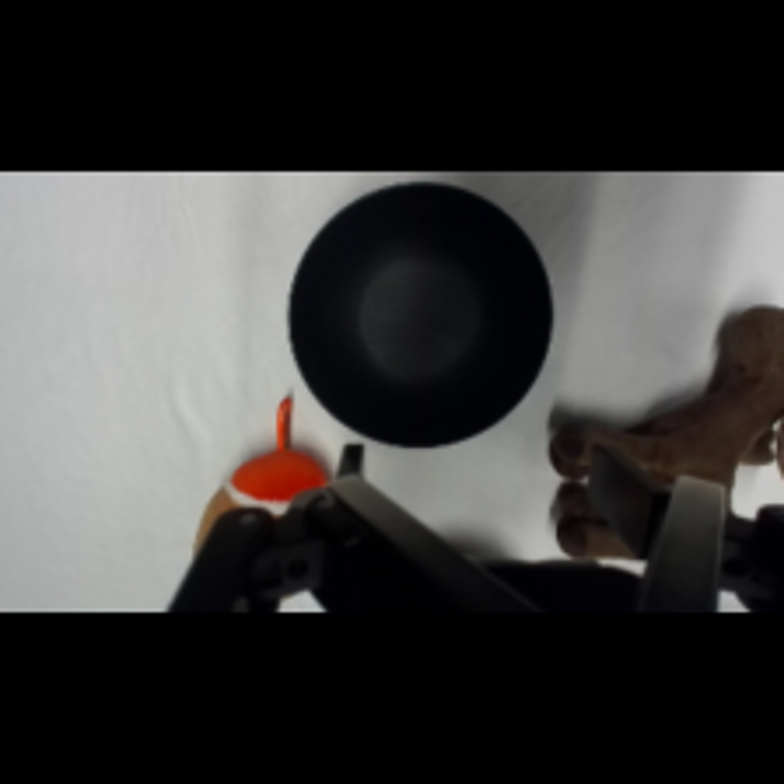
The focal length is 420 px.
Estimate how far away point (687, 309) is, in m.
0.329
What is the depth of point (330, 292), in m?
0.311
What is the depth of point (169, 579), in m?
0.410
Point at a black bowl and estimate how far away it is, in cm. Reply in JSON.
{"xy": [421, 313], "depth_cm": 33.7}
